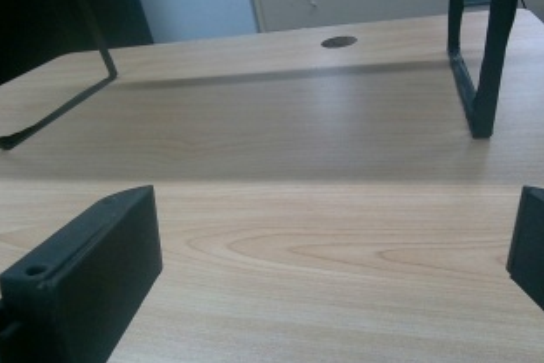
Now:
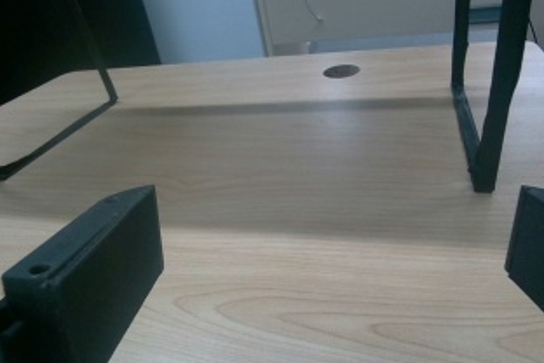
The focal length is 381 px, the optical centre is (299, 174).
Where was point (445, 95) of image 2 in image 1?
[442, 58]
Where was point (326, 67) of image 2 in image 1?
[323, 39]
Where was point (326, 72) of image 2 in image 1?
[324, 43]
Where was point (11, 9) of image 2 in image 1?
out of view
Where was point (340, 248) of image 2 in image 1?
[345, 191]
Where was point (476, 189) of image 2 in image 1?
[475, 135]
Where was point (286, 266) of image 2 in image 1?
[293, 207]
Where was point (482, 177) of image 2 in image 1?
[479, 122]
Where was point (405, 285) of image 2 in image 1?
[409, 218]
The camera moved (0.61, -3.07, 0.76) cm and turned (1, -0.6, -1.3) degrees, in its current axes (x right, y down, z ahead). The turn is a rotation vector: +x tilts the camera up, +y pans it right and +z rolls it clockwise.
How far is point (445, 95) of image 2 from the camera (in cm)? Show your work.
Match in image 1: (442, 58)
Lens distortion: small
Without the rotation = (442, 58) rotated by (-1, 0.6, 1.3) degrees = (448, 68)
Shift in y = 68 - 95 = -27 px
Pixels from centre = 68 - 174 = -106 px
Depth = (focal length * move down - pixels from centre * move ahead) / shift = (381 * (-3.07) - (-106) * 0.76) / (-27) = (-1169.67 - (-80.56)) / (-27) = -1089.11 / (-27) = 40.3 cm
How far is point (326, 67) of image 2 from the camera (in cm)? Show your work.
Match in image 1: (323, 39)
Lens distortion: small
Without the rotation = (323, 39) rotated by (-1, 0.6, 1.3) degrees = (330, 47)
Shift in y = 47 - 67 = -20 px
Pixels from centre = 47 - 174 = -127 px
Depth = (focal length * move down - pixels from centre * move ahead) / shift = (381 * (-3.07) - (-127) * 0.76) / (-20) = (-1169.67 - (-96.52)) / (-20) = -1073.15 / (-20) = 53.7 cm
